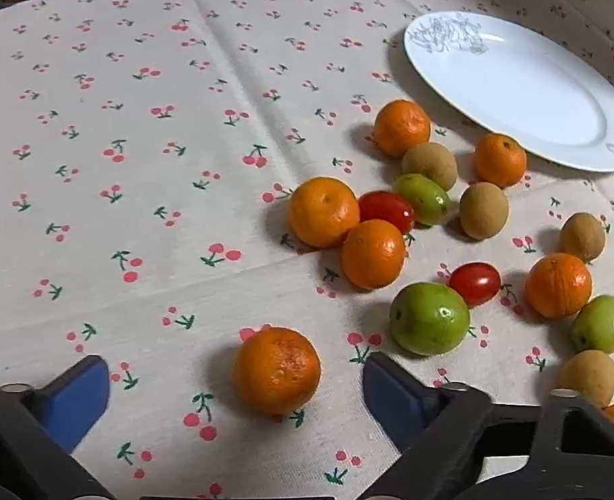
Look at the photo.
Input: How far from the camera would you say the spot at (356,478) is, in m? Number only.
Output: 0.169
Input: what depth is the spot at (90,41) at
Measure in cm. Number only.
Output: 31.6
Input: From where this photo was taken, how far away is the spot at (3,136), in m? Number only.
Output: 0.247
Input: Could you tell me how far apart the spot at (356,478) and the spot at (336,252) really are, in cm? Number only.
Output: 10.2
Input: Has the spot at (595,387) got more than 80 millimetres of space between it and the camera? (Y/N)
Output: Y.
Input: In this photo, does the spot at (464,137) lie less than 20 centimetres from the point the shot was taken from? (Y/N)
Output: N.
